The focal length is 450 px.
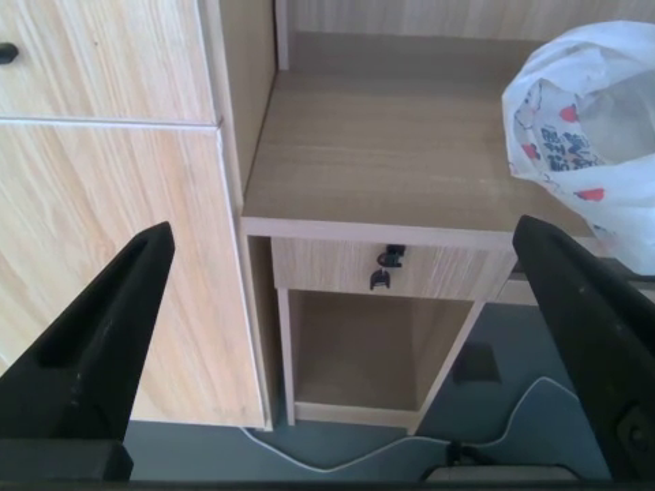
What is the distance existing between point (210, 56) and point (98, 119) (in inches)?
5.00

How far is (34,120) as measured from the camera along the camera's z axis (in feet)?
1.323

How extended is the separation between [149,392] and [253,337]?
1.025 feet

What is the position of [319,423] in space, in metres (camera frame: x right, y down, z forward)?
(-0.019, 0.435, 1.066)

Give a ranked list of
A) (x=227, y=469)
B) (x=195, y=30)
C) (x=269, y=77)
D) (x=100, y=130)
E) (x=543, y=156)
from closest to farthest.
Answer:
(x=195, y=30) → (x=100, y=130) → (x=543, y=156) → (x=269, y=77) → (x=227, y=469)

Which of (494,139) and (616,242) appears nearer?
(616,242)

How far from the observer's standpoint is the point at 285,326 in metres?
0.718

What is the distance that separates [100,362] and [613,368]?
0.099 metres

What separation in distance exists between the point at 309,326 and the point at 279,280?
0.510 m

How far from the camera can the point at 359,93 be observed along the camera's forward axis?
0.669 m

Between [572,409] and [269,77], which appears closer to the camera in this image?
[269,77]

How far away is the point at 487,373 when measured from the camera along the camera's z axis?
116.7 cm

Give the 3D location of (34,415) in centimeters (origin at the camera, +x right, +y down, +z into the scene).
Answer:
(-4.7, 2.8, 6.8)

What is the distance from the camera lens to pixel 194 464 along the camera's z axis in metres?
0.986

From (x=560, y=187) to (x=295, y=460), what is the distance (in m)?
0.831

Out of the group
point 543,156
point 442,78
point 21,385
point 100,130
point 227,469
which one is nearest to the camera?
point 21,385

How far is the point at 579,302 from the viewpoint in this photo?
0.100m

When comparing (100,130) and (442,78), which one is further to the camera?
(442,78)

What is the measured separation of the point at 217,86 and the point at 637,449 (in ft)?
1.279

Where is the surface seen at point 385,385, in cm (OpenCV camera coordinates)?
(13.0, 31.8, 100.3)

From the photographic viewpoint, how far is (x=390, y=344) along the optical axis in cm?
106.3

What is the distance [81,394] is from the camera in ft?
0.244

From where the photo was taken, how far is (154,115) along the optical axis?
0.398m
